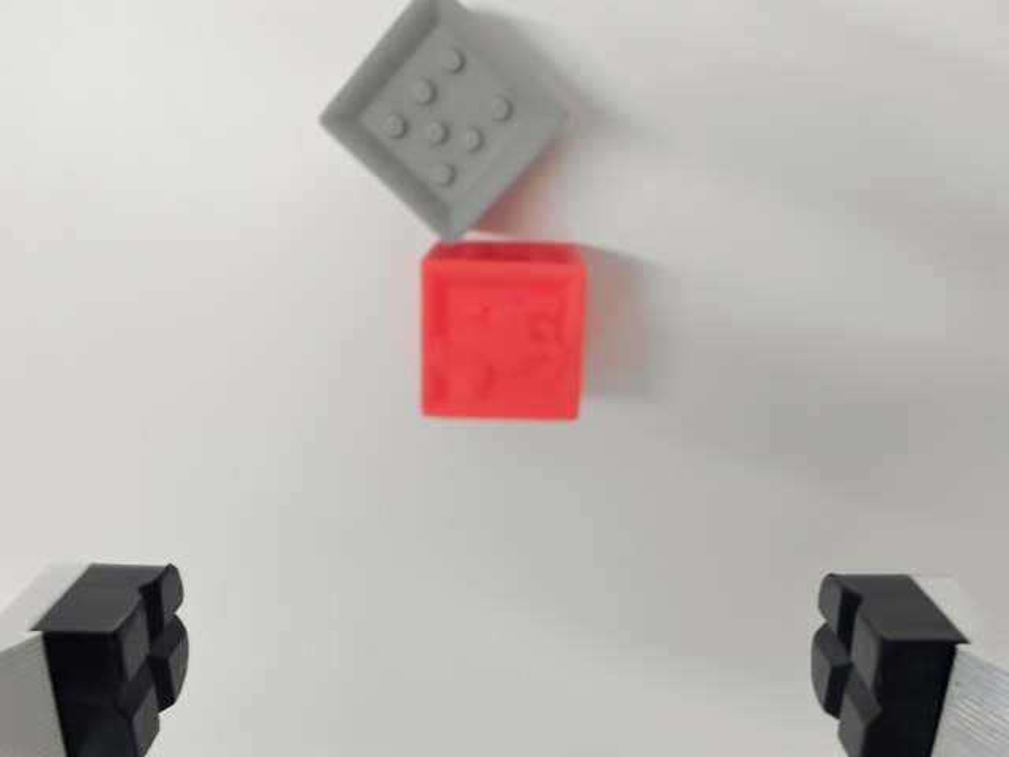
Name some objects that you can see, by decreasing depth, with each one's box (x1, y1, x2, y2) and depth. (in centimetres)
- red block: [423, 241, 586, 420], 26.4 cm
- gray block: [322, 0, 568, 240], 24.7 cm

